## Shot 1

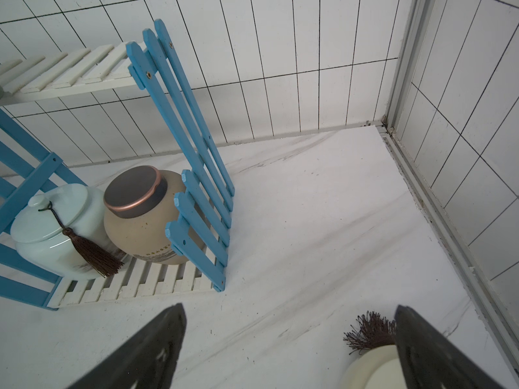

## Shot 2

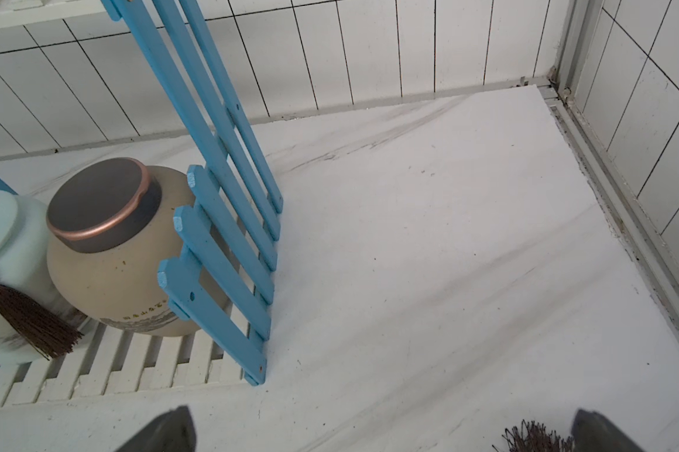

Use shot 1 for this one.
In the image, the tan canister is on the left.
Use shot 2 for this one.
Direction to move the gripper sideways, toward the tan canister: left.
